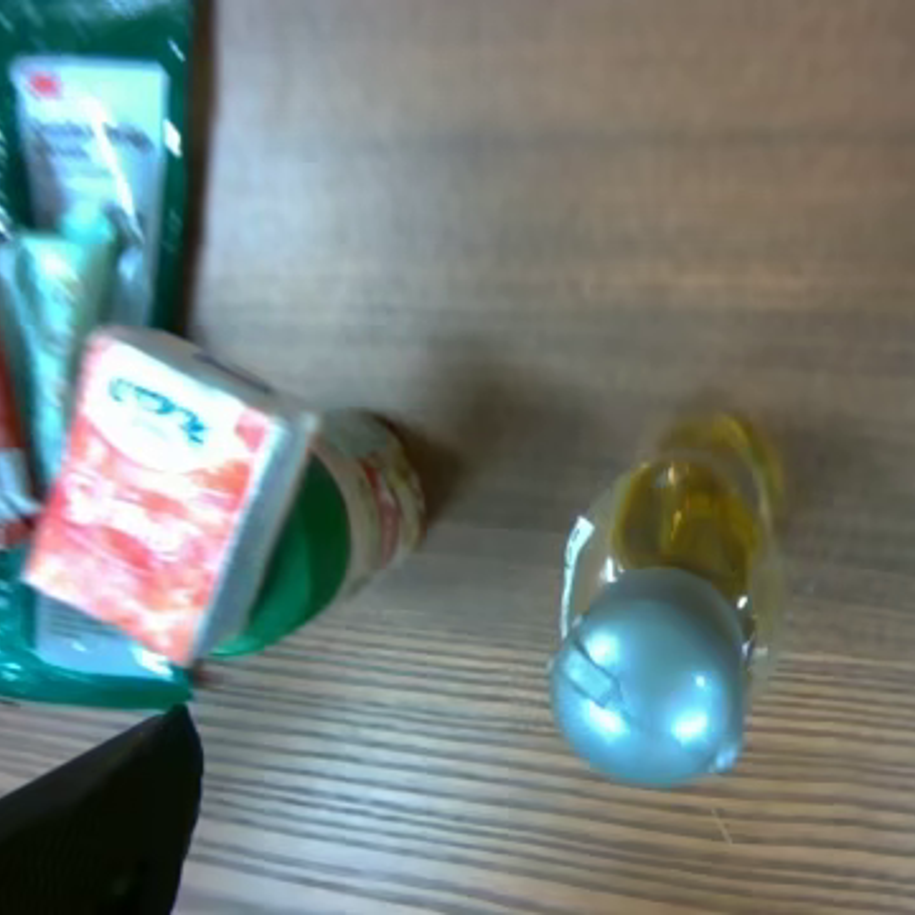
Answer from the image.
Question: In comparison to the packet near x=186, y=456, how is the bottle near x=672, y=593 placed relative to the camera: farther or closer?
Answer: closer

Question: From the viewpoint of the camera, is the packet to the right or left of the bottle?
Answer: left

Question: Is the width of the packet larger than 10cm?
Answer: Nope

